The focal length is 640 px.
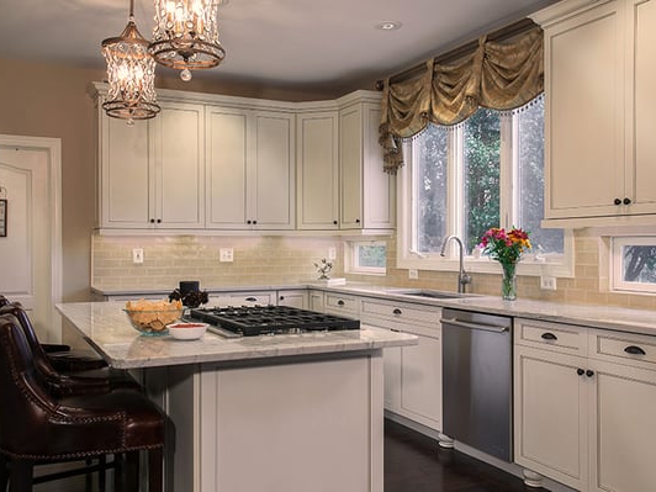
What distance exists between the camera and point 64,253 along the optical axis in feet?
17.8

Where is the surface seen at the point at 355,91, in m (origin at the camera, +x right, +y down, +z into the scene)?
(0.24, -1.35, 5.62)

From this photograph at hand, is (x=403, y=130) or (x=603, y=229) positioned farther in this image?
(x=403, y=130)

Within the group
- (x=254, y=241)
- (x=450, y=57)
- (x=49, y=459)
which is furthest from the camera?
(x=254, y=241)

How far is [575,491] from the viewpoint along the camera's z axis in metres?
3.14

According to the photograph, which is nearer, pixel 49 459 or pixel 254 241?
pixel 49 459

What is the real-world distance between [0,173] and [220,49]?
11.9 feet

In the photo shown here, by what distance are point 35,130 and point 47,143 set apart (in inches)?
5.5

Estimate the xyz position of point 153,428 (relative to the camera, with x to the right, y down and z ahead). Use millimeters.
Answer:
(-629, 659, 2329)

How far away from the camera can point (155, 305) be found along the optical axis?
266cm

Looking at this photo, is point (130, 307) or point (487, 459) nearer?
point (130, 307)

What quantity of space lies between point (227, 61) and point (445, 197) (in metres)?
2.09

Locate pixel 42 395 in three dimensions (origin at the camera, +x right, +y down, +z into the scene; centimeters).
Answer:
(-99, 52, 224)

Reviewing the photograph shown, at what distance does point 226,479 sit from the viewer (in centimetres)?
233

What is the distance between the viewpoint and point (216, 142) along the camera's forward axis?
18.4 feet

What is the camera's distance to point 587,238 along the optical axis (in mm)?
3681

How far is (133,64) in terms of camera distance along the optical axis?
3.25 m

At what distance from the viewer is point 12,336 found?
223 centimetres

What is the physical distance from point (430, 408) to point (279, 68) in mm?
3082

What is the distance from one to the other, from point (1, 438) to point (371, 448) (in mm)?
1366

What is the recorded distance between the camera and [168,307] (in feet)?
8.67

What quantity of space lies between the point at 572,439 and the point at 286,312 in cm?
152

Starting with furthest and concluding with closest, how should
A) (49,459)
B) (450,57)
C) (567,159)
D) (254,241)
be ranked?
(254,241) → (450,57) → (567,159) → (49,459)
